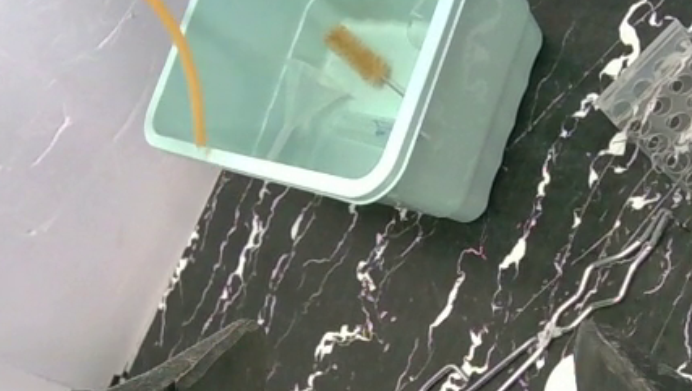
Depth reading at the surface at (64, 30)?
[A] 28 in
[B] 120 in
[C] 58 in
A
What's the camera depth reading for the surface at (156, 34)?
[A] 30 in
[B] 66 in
A
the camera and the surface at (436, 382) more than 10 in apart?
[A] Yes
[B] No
A
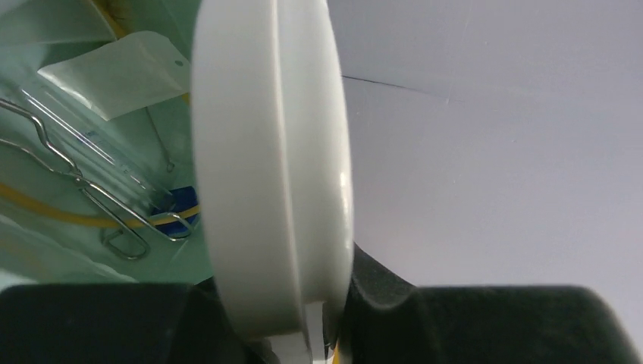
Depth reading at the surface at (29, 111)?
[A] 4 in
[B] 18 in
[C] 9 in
C
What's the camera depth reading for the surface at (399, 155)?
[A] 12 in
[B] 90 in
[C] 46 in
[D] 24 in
D
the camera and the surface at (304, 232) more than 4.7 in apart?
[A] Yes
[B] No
B
